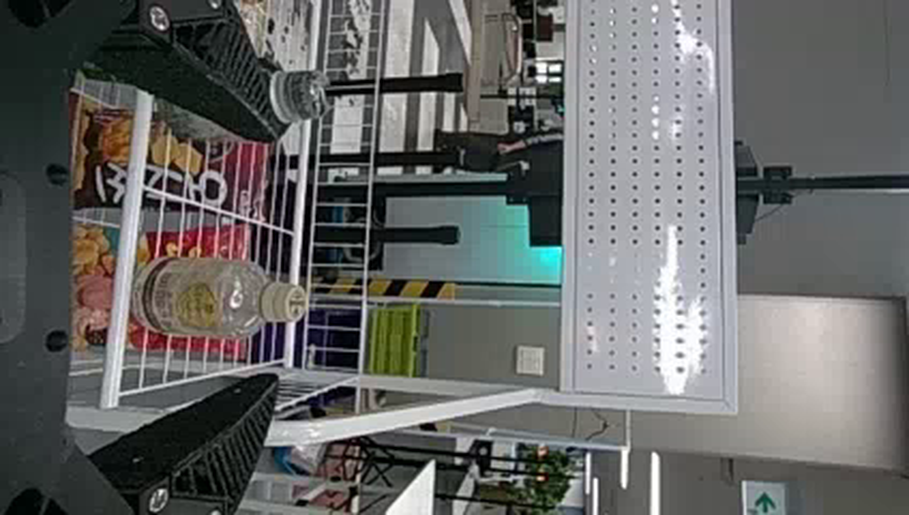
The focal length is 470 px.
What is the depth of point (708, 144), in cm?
55.1
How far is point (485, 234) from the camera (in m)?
2.289
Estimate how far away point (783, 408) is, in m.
1.914
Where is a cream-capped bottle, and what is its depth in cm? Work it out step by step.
Pixel: (209, 297)
Endpoints: (133, 298), (305, 298)
Apparent size = 305 − 133 = 172 px
True size ≈ 13.0 cm
Depth = focal length × true size / apparent size = 470 × 13.0 / 172 = 35.5 cm
